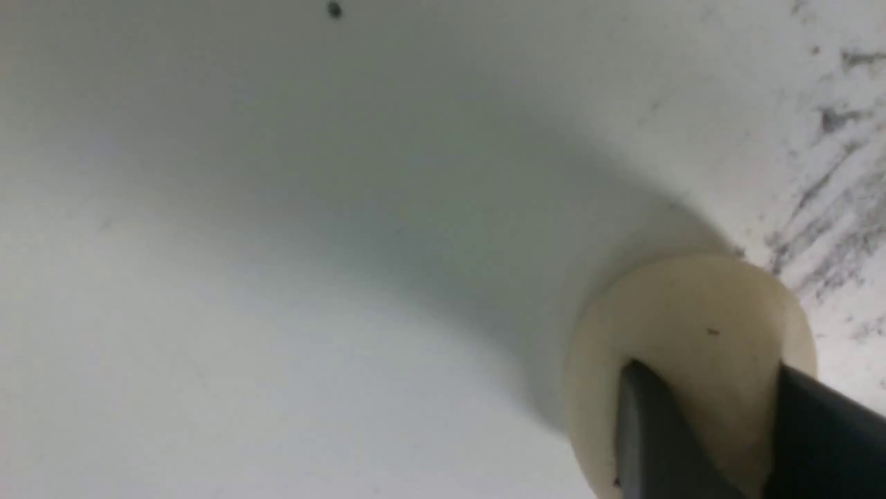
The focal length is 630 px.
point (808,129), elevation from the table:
0.0 in
